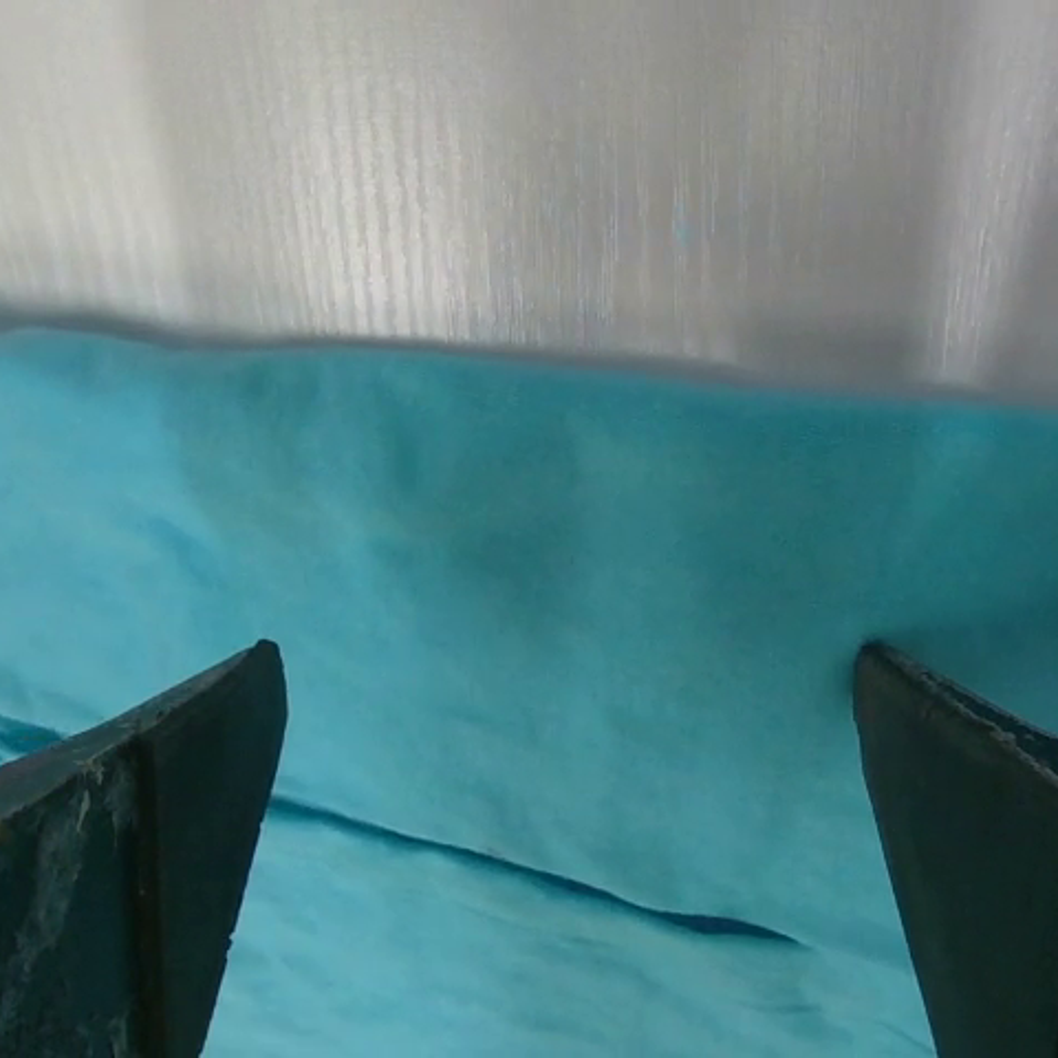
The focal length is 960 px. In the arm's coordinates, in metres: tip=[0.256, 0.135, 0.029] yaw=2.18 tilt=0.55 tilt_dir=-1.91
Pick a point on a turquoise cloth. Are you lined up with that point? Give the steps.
Turquoise cloth: pixel (569, 567)
Where the gripper would land: (601, 619)
Offset right in the image ≈ -0.005 m
Offset up in the image ≈ 0.008 m
Image right, in the arm's axes = (cos(yaw), sin(yaw)) = (cos(2.18), sin(2.18)) = (-0.572, 0.820)
Image up, in the arm's axes = (-sin(yaw), cos(yaw)) = (-0.820, -0.572)
Move = offset right · image right + offset up · image up = -0.005 · (-0.572, 0.820) + 0.008 · (-0.820, -0.572) = (-0.004, -0.009) m
New position = tip + move = (0.256, 0.135) + (-0.004, -0.009) = (0.252, 0.126) m
Length of the move = √((-0.004)² + (-0.009)²) = 0.010 m
Lined up (within 0.02 m)? 0.010 < 0.02, so yes
